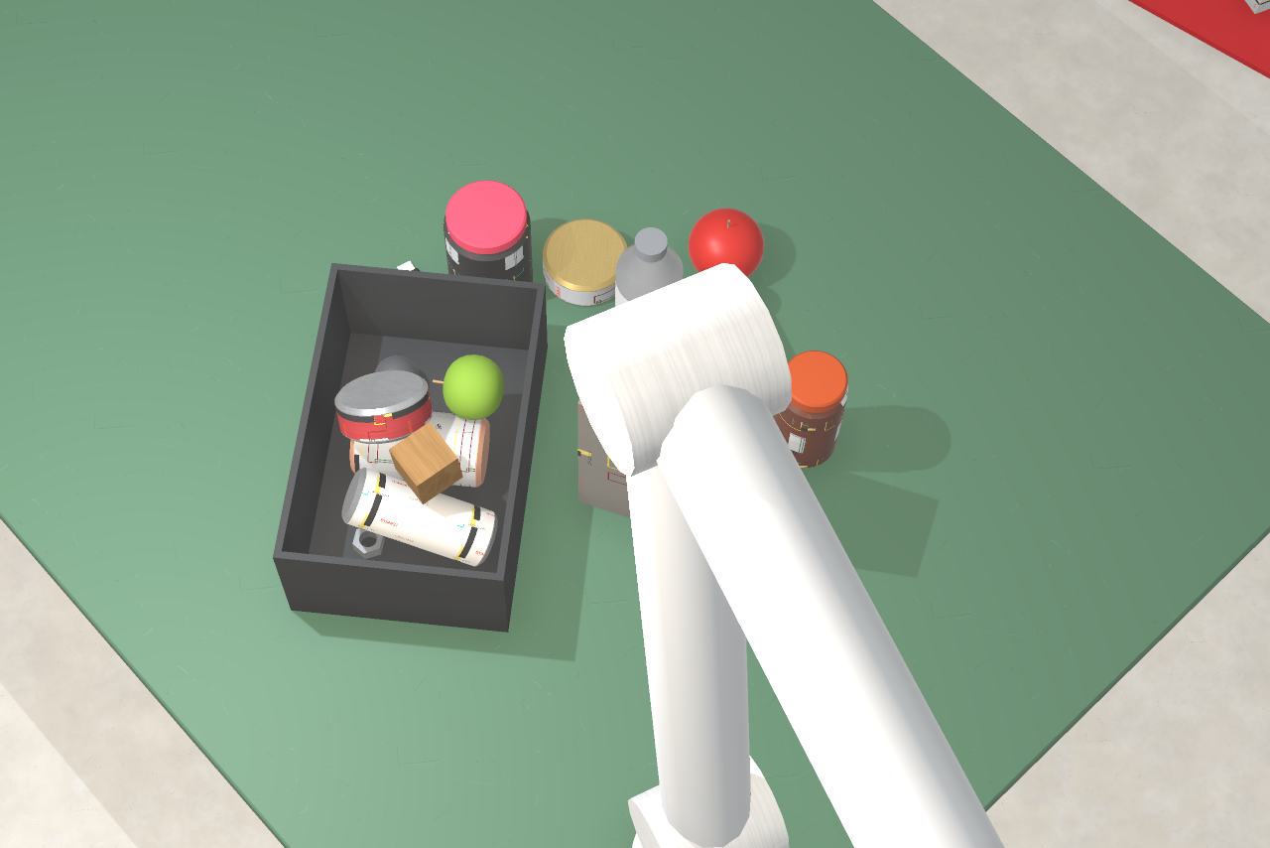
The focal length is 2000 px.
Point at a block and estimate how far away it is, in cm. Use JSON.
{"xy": [426, 463], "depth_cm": 175.9}
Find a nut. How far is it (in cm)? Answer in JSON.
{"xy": [367, 550], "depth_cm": 183.6}
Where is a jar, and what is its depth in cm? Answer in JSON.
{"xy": [814, 406], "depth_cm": 179.3}
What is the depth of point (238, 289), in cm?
198.1
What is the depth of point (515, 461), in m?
1.766
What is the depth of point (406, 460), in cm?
176.1
